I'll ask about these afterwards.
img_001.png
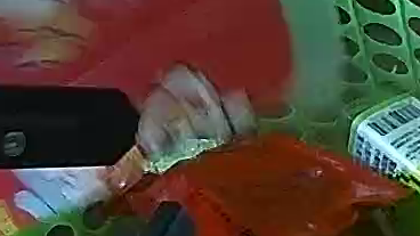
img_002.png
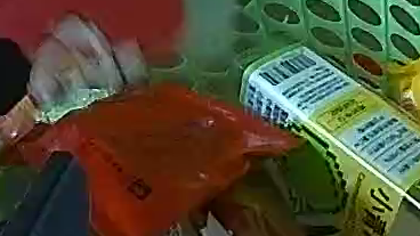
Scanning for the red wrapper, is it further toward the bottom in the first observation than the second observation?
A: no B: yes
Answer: B
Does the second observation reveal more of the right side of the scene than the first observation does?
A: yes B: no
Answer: A
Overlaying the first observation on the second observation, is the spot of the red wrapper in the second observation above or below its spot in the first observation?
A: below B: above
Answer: B
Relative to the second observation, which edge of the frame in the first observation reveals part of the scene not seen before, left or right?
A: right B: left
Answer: B
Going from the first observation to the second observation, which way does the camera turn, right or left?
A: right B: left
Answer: A
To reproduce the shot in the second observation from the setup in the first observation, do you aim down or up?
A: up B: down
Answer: B
